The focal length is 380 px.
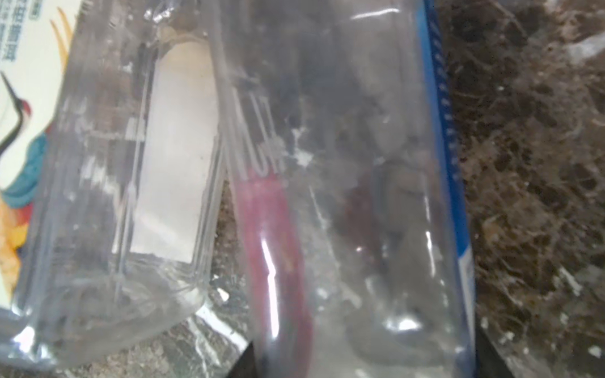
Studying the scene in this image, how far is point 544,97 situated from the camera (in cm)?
10.1

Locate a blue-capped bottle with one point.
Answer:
(338, 126)

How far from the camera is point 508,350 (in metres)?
0.116

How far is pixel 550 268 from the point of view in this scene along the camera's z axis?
4.20 inches

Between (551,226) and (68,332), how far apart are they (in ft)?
0.422

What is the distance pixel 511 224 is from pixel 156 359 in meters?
0.150

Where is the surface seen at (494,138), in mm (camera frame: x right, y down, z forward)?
(59, -14, 109)

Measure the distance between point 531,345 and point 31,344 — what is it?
13.0 cm

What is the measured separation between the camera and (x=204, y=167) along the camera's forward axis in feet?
0.417

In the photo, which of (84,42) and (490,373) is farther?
(84,42)

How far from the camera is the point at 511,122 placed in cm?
10.6

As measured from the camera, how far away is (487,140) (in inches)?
4.31

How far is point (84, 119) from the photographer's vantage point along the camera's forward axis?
100mm

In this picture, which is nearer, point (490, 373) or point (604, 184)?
point (490, 373)

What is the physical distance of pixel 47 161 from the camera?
99 mm

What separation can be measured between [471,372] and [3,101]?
120mm

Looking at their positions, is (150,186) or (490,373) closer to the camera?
(490,373)

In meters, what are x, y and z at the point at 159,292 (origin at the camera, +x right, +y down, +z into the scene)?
(-0.039, 0.026, 0.123)
